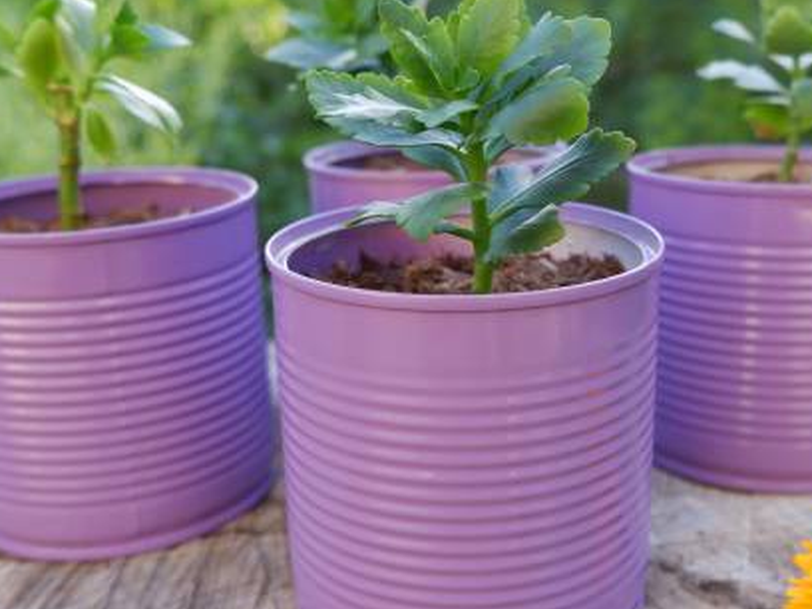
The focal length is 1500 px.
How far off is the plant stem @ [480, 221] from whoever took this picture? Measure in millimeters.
around 328 mm
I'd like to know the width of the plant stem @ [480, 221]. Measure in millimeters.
around 4 mm
